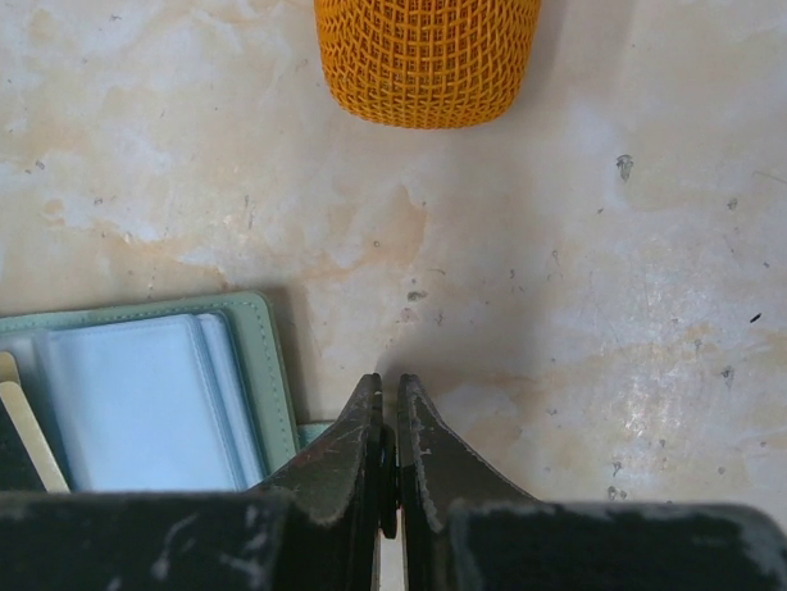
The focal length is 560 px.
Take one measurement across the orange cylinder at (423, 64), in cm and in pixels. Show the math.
True size: about 4.0 cm
Endpoints: (322, 64), (527, 64)
Size in pixels = 527 - 322 = 205 px
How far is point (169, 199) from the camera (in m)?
0.158
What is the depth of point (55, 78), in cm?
15.9
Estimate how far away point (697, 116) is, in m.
0.125
